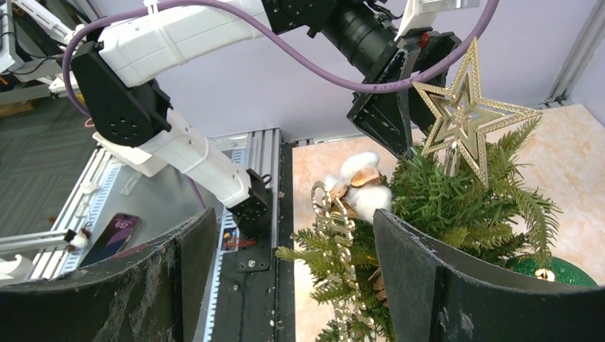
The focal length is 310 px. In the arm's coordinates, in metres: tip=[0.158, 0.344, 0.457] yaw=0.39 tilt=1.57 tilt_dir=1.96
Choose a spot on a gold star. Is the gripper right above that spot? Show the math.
Gold star: pixel (463, 110)
Going straight down, the gripper lands at: (318, 291)
Offset right in the image ≈ 0.108 m
Offset up in the image ≈ 0.080 m
Image right, in the arm's axes = (cos(yaw), sin(yaw)) = (cos(0.39), sin(0.39)) = (0.925, 0.380)
Image up, in the arm's axes = (-sin(yaw), cos(yaw)) = (-0.380, 0.925)
Move = offset right · image right + offset up · image up = 0.108 · (0.925, 0.380) + 0.080 · (-0.380, 0.925) = (0.070, 0.115) m
Target = tip + move = (0.158, 0.344) + (0.070, 0.115) = (0.228, 0.459) m
Distance to move = √(0.070² + 0.115²) = 0.135 m
Lined up (within 0.02 m)? 0.135 ≥ 0.02, so no
